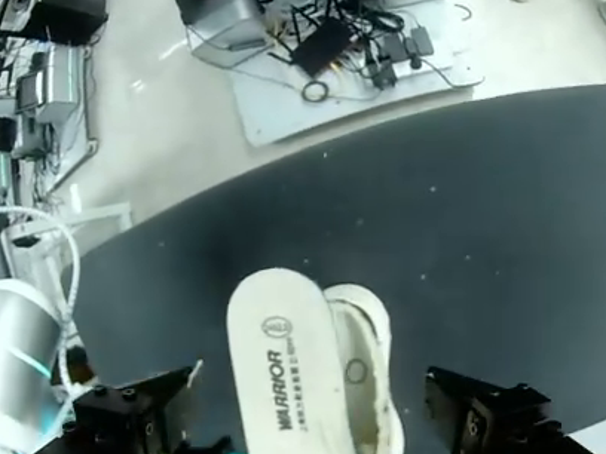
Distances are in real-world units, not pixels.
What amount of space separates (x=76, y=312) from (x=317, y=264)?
1.704 feet

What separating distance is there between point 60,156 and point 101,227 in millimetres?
613

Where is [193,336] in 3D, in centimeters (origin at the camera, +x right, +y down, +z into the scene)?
(-14.2, 13.7, 37.0)

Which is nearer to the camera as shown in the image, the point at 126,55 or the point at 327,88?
the point at 327,88

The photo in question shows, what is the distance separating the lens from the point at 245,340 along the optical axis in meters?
0.168

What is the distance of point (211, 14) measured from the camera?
747mm

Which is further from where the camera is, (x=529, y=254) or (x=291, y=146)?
(x=291, y=146)

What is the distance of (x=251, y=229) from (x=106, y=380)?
0.498m

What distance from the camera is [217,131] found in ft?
3.762

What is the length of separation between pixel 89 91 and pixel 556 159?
2.035 meters

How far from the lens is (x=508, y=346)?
23.8cm

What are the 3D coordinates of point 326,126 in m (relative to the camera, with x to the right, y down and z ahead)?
(0.073, -0.327, 0.986)

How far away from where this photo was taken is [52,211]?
1.696m

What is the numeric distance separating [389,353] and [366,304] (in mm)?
70

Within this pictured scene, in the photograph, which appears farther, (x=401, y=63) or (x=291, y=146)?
(x=291, y=146)

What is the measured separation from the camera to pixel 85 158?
1428 millimetres

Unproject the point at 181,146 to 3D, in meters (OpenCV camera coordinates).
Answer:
(-0.501, -0.348, 1.217)

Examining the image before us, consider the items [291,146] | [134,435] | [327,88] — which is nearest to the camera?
[134,435]

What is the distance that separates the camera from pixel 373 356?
0.231 metres

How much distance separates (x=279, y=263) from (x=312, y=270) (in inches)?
1.36

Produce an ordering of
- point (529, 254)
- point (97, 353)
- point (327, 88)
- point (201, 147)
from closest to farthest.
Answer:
point (529, 254)
point (97, 353)
point (327, 88)
point (201, 147)

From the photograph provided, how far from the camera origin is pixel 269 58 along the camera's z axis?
94.8 centimetres

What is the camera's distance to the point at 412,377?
277mm
